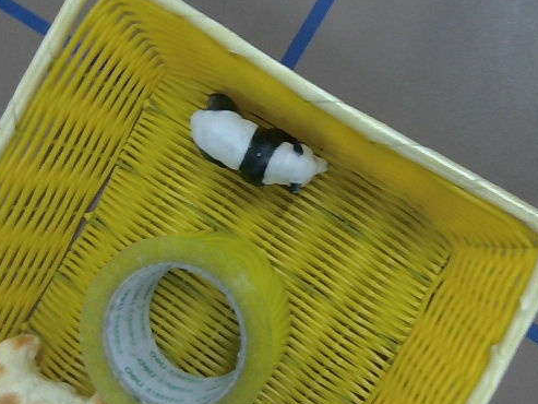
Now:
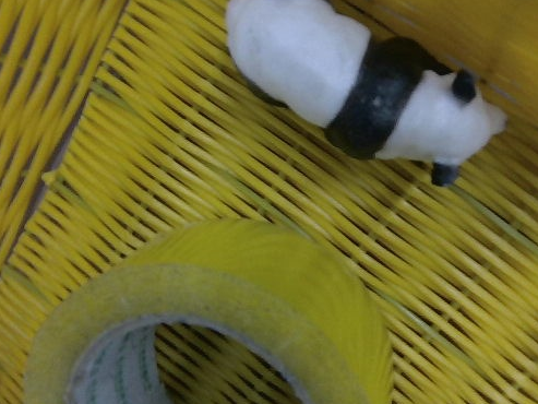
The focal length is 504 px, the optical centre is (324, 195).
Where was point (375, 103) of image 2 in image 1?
[258, 155]
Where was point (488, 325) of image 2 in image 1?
[339, 279]
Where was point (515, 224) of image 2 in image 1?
[347, 221]
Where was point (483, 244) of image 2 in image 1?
[332, 233]
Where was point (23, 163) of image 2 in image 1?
[75, 206]
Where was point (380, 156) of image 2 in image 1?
[265, 182]
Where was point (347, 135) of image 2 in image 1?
[247, 171]
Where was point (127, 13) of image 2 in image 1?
[138, 123]
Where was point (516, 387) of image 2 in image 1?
[357, 313]
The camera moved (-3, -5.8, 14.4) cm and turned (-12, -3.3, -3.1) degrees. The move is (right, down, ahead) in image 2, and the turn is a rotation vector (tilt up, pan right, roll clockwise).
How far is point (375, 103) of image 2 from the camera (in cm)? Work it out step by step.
Same point in image 1: (258, 155)
Lens distortion: small
Without the rotation = (258, 155) rotated by (12, 3.3, 3.1) degrees = (291, 43)
Disparity in x = 291 - 375 = -84 px
Pixels from centre = 291 - 324 = -33 px
Depth = (focal length * move right - pixels from centre * move ahead) / disparity = (504 * (-3) - (-33) * 14.4) / (-84) = (-1512 - (-475.2)) / (-84) = -1036.8 / (-84) = 12.3 cm
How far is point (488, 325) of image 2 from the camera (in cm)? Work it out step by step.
Same point in image 1: (339, 279)
Lens distortion: small
Without the rotation = (339, 279) rotated by (12, 3.3, 3.1) degrees = (366, 174)
Disparity in y = 174 - 325 = -151 px
Pixels from centre = 174 - 195 = -21 px
Depth = (focal length * move down - pixels from centre * move ahead) / disparity = (504 * (-5.8) - (-21) * 14.4) / (-151) = (-2923.2 - (-302.4)) / (-151) = -2620.8 / (-151) = 17.4 cm
